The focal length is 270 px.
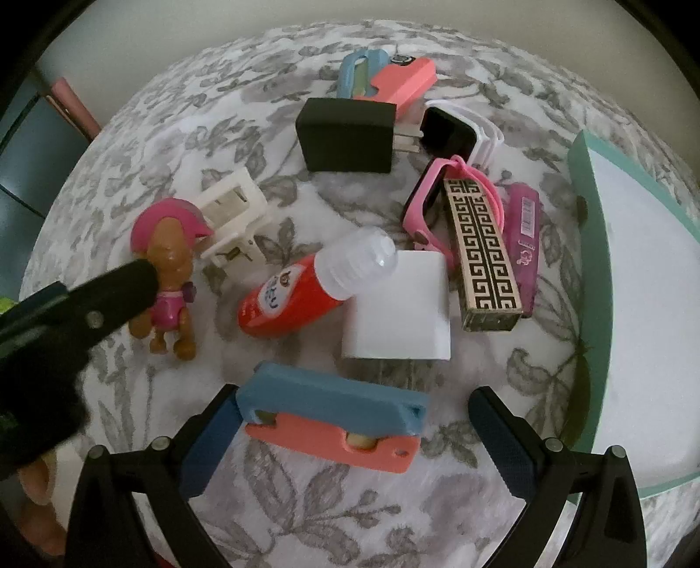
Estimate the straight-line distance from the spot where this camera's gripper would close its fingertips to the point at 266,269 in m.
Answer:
0.074

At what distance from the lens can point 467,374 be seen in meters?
0.112

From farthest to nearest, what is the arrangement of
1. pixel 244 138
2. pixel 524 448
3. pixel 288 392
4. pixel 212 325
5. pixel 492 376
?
pixel 244 138
pixel 212 325
pixel 492 376
pixel 288 392
pixel 524 448

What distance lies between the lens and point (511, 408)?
10.5 centimetres

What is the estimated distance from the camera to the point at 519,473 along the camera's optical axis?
0.200 ft

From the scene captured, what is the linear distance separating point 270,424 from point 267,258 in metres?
0.085

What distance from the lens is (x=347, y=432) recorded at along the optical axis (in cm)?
8.7

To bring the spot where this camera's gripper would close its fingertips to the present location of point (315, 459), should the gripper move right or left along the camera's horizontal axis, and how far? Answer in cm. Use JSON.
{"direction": "left", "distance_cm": 1.9}

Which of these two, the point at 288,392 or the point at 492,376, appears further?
the point at 492,376

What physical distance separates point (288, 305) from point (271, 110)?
193 mm

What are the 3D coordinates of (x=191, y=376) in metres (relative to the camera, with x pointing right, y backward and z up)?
(-0.089, -0.125, -0.038)

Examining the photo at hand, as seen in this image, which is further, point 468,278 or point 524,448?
point 468,278

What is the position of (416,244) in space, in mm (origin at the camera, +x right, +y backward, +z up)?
(30, -124, 30)

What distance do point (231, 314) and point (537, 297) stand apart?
16.0 centimetres

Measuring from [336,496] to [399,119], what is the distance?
0.226 meters

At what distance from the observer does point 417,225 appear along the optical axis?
11.8 centimetres

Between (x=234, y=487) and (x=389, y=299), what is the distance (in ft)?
0.402

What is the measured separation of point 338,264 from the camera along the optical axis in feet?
0.276

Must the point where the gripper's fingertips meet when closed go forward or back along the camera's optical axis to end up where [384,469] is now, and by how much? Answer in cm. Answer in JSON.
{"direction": "back", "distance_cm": 4.0}

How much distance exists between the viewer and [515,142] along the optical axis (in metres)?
0.143

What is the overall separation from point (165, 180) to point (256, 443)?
0.723 ft

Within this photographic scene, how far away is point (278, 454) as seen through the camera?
0.364 ft

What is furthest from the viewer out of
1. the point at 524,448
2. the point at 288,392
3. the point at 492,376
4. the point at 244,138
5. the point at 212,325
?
the point at 244,138

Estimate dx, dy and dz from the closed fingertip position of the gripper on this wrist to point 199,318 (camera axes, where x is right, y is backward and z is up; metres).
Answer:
(-0.088, -0.004, 0.031)

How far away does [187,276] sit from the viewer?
0.101 meters

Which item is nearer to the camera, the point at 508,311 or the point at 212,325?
the point at 508,311

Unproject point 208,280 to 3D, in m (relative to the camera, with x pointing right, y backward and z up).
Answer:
(-0.084, -0.139, 0.016)
